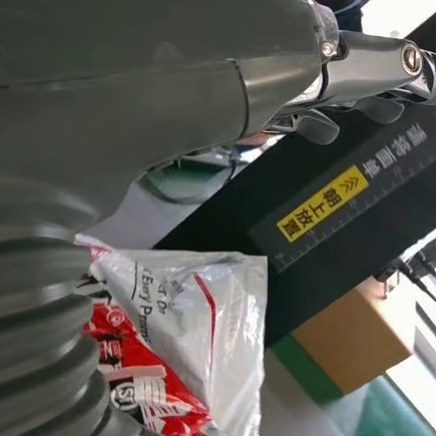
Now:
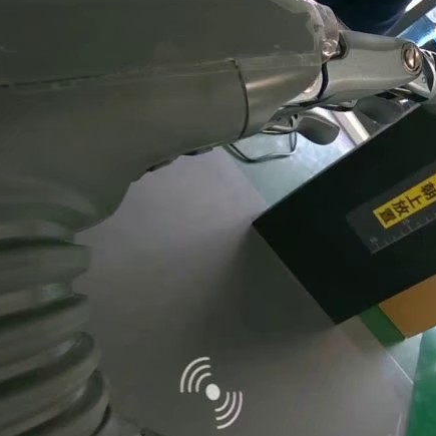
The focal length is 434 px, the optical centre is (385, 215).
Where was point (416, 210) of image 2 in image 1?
[320, 220]
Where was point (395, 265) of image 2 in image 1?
[304, 283]
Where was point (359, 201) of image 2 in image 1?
[261, 214]
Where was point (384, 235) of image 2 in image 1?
[289, 249]
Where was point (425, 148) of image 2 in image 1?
[324, 152]
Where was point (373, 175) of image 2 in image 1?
[274, 185]
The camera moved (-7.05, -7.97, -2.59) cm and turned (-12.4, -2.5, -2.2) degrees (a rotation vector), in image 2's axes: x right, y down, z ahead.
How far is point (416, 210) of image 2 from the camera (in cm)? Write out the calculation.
Match in image 1: (320, 220)
Lens distortion: small
Without the rotation = (320, 220) rotated by (12.4, 2.5, 2.2) degrees = (340, 123)
Parallax in y = 123 − 210 = -87 px
Pixels from centre = 123 − 215 = -92 px
Depth = (focal length × move down − pixels from centre × move ahead) / parallax = (434 × (-7.97) − (-92) × (-2.59)) / (-87) = (-3458.98 − 238.28) / (-87) = -3697.26 / (-87) = 42.5 cm
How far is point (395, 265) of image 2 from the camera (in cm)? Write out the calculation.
Match in image 1: (304, 283)
Lens distortion: small
Without the rotation = (304, 283) rotated by (12.4, 2.5, 2.2) degrees = (323, 186)
Parallax in y = 186 − 265 = -79 px
Pixels from centre = 186 − 215 = -29 px
Depth = (focal length × move down − pixels from centre × move ahead) / parallax = (434 × (-7.97) − (-29) × (-2.59)) / (-79) = (-3458.98 − 75.11) / (-79) = -3534.09 / (-79) = 44.7 cm
